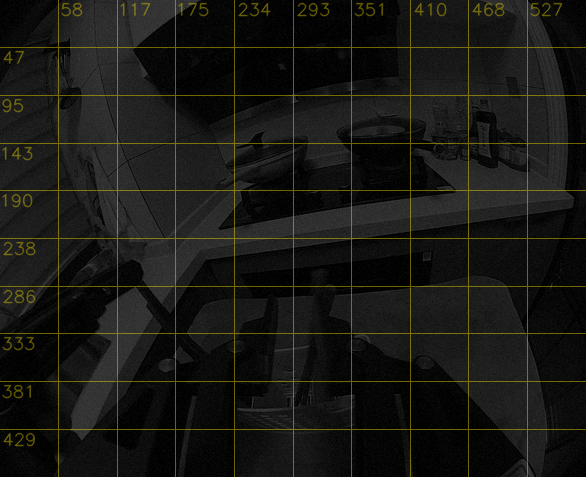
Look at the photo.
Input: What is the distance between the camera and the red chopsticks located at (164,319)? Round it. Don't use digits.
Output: Twenty centimetres.
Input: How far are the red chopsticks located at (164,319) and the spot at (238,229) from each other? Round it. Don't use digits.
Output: Fifty-one centimetres.
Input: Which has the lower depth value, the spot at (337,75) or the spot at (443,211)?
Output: The spot at (443,211).
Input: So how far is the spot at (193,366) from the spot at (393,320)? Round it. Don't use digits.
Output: Thirty-six centimetres.
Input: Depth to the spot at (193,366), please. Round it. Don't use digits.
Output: Seven centimetres.
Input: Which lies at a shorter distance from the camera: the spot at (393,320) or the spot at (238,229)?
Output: The spot at (393,320).
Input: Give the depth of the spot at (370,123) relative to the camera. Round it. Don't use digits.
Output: Seventy-six centimetres.
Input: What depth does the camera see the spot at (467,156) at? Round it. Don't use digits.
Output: Sixty-eight centimetres.
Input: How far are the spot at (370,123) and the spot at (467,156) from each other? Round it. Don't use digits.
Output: Forty-four centimetres.
